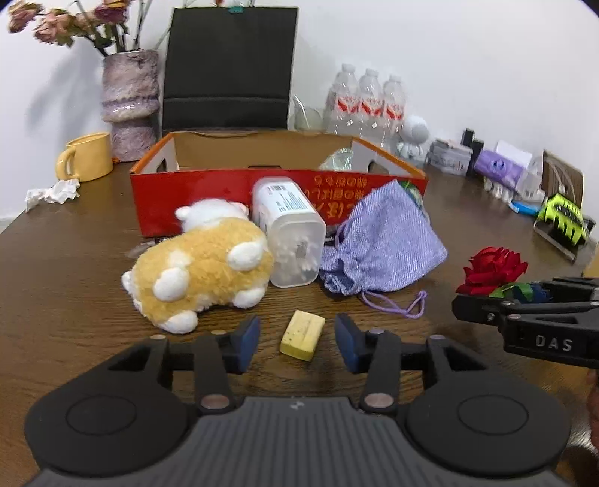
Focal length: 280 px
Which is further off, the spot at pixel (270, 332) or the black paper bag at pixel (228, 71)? The black paper bag at pixel (228, 71) is the farther one.
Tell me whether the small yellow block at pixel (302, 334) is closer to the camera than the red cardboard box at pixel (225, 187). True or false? true
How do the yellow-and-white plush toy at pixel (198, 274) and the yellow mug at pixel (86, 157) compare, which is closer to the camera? The yellow-and-white plush toy is closest.
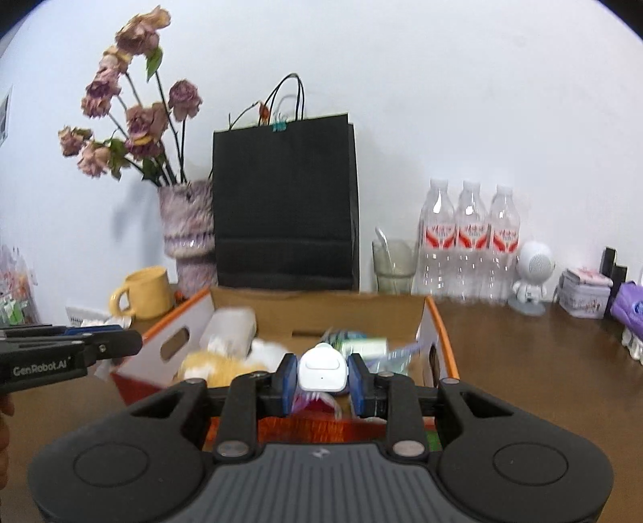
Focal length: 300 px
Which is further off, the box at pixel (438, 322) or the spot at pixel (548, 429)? The box at pixel (438, 322) is the farther one.
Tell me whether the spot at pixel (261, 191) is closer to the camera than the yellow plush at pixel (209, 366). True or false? false
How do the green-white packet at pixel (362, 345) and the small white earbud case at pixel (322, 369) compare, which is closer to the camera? The small white earbud case is closest.
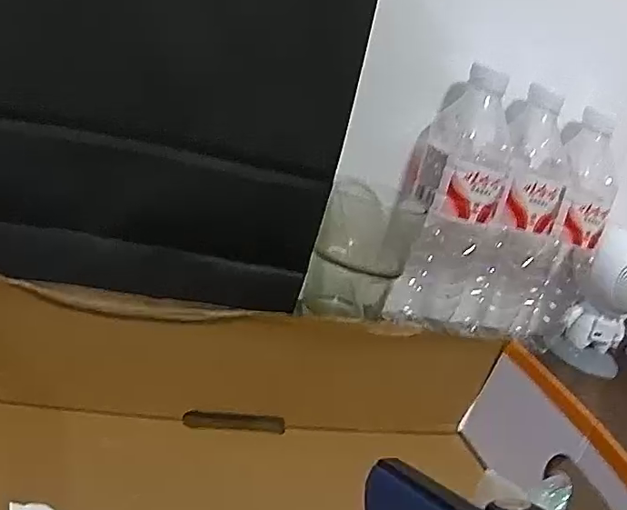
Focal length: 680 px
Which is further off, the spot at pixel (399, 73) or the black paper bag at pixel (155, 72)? The spot at pixel (399, 73) is the farther one.
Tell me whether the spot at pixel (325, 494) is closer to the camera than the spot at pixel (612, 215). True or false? true
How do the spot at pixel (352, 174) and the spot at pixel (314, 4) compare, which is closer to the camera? The spot at pixel (314, 4) is closest.
